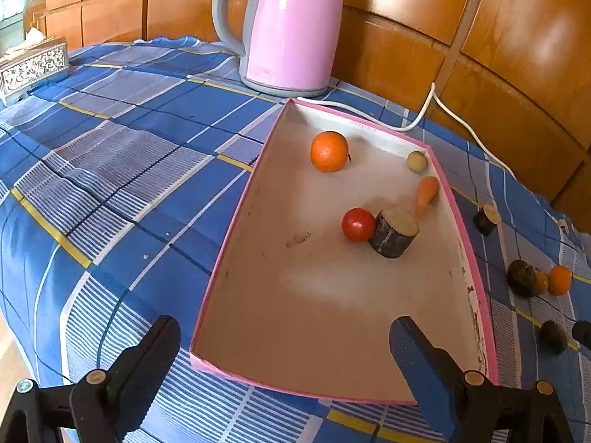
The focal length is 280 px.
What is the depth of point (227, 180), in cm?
23.6
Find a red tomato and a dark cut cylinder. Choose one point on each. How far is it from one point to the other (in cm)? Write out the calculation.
Red tomato: at (358, 224), depth ≈ 19.9 cm
Dark cut cylinder: at (394, 231), depth ≈ 19.4 cm
Gap in the image plane ≈ 2.7 cm
Depth gap = 19.9 - 19.4 = 0.5 cm
Total distance = √(gap in the image plane² + depth gap²) = √(2.7² + 0.5²) = 2.7 cm
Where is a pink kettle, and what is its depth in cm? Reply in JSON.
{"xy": [293, 19], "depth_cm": 29.2}
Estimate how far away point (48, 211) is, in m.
0.178
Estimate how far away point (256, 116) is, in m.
0.324
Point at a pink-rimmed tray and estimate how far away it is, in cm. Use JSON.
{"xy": [477, 288], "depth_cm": 17.8}
